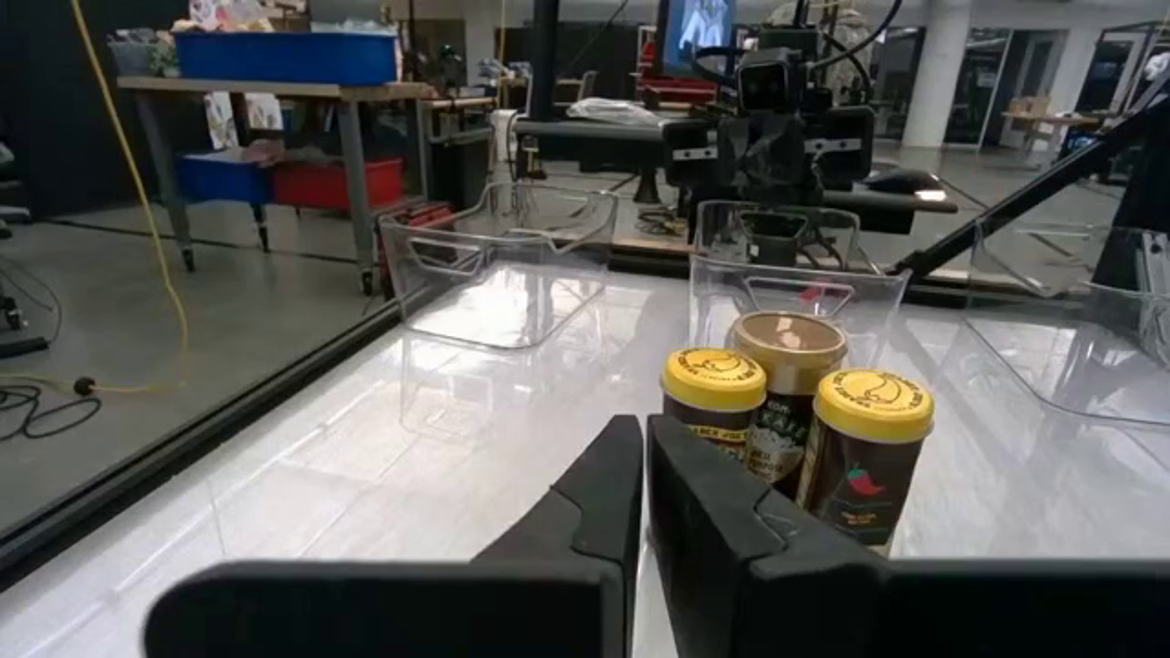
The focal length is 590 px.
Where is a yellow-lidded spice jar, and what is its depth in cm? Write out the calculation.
Pixel: (713, 381)
Endpoints: (662, 380), (756, 412)
Size in pixels = √((756 − 662)² + (412 − 380)²) = 99 px
Physical size ≈ 4.5 cm
Distance from the camera = focal length × physical size ÷ size in pixels = 590 × 4.5 ÷ 99 = 26.8 cm
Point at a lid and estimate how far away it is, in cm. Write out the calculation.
Pixel: (874, 404)
Endpoints: (816, 405), (933, 405)
Size in pixels = 933 − 816 = 117 px
Physical size ≈ 4.8 cm
Distance from the camera = focal length × physical size ÷ size in pixels = 590 × 4.8 ÷ 117 = 24.2 cm
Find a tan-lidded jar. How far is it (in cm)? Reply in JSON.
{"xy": [794, 344], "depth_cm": 30.4}
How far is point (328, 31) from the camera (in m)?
2.60
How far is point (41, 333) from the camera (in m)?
2.59
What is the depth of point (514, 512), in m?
0.35
